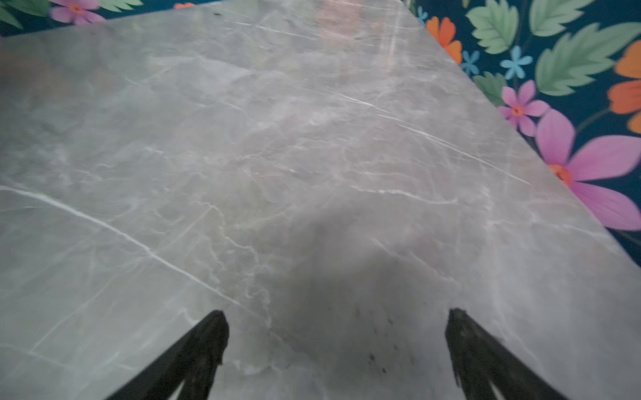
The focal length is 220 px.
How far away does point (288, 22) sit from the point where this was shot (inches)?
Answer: 12.2 in
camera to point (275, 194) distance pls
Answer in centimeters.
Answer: 18.7 cm
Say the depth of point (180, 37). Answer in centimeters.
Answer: 28.9 cm
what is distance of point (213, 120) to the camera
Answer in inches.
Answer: 8.8 in
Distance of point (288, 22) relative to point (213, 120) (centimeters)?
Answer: 18.6 cm
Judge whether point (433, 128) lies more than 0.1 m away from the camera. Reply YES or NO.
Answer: YES
